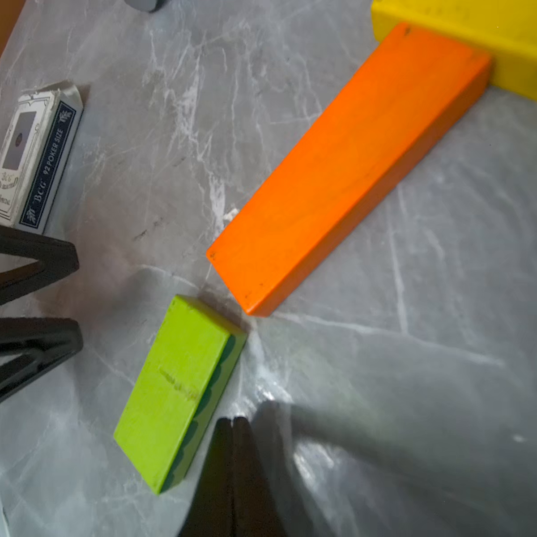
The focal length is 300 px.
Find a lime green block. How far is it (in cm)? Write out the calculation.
Location: (192, 359)
Edges: (137, 379), (212, 413)
Apparent span = sqrt((212 - 137)**2 + (413 - 379)**2) = 82 px
Actual span ~ 3.1 cm
Depth = focal length * actual span / apparent span = 300 * 3.1 / 82 = 11.3 cm
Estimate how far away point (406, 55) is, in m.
0.086
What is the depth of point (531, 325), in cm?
7.1
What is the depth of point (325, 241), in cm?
9.1
